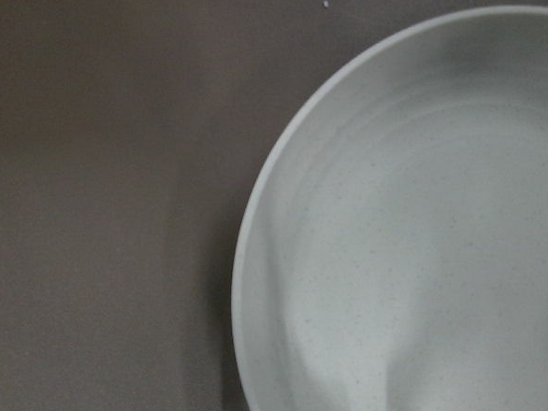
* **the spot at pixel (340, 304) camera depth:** 164mm
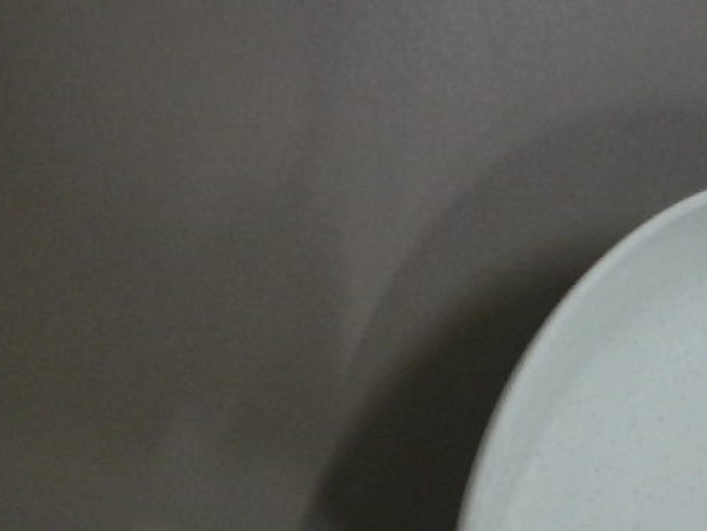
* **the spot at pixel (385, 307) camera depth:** 177mm
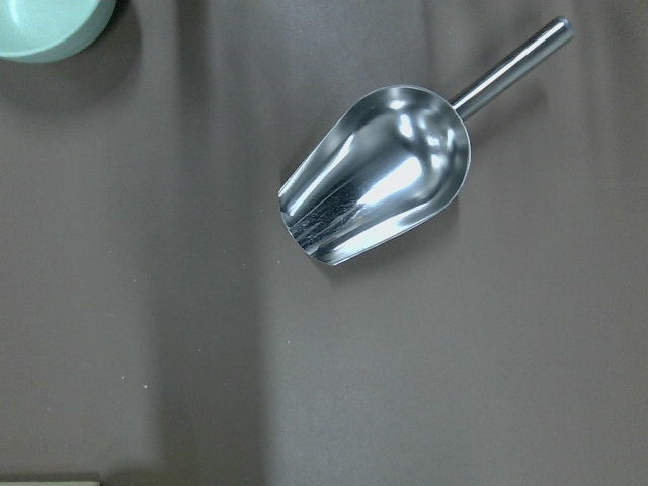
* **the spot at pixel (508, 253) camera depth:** 362mm
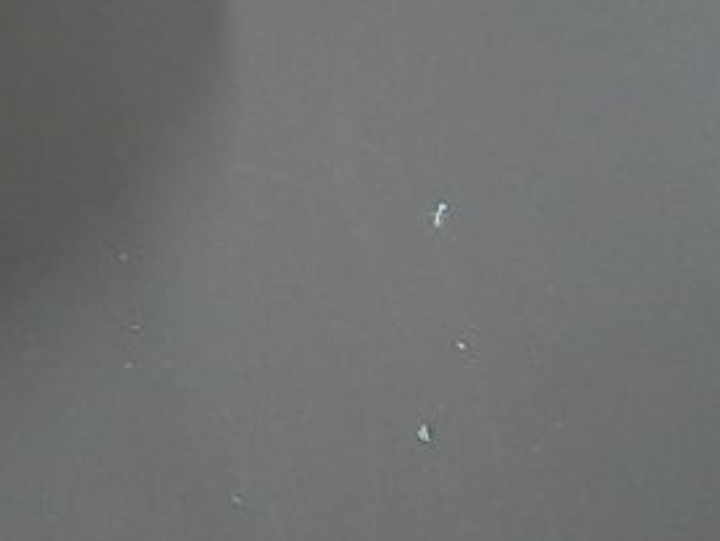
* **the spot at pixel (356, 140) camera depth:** 340mm
